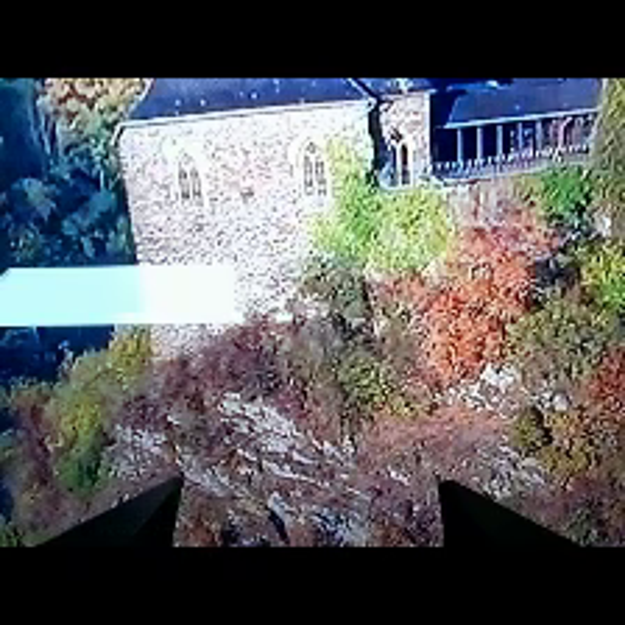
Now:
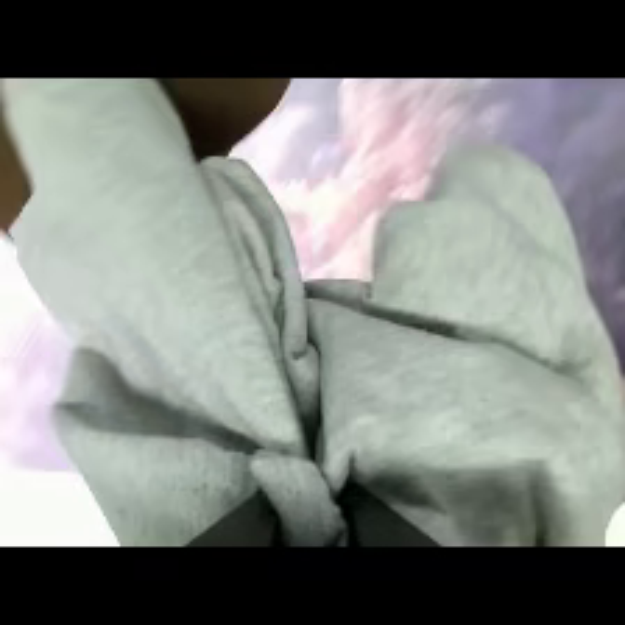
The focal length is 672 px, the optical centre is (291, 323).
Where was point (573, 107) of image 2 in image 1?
out of view
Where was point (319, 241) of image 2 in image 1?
out of view
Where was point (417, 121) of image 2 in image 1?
out of view
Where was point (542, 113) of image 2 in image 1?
out of view
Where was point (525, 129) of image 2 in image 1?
out of view
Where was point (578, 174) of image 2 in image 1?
out of view
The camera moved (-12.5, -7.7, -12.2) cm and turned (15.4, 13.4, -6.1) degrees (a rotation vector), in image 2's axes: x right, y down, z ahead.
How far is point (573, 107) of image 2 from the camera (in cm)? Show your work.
Same point in image 1: out of view, so can't triangulate
Estimated depth ≈ 34.1 cm
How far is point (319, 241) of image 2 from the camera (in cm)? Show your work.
Same point in image 1: out of view, so can't triangulate
Estimated depth ≈ 33.2 cm
